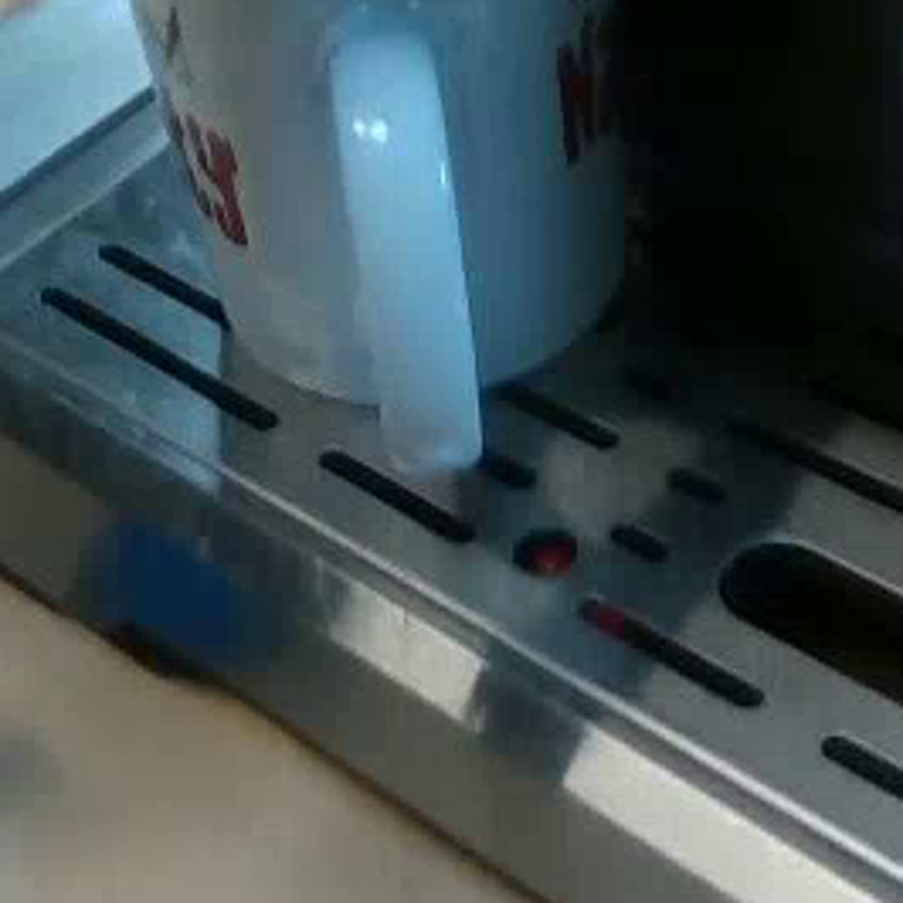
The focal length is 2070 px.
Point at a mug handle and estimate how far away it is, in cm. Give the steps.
Pixel: (388, 106)
Opposite edges: (377, 28), (434, 469)
Span in the image = sqrt((434 - 377)**2 + (469 - 28)**2) = 445 px
Physical span ~ 6.5 cm
Distance from the camera = focal length * physical span / span in the image = 2070 * 6.5 / 445 = 30.2 cm
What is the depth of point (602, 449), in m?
0.363
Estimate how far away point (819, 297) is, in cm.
38.0
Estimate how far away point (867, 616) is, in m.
0.341
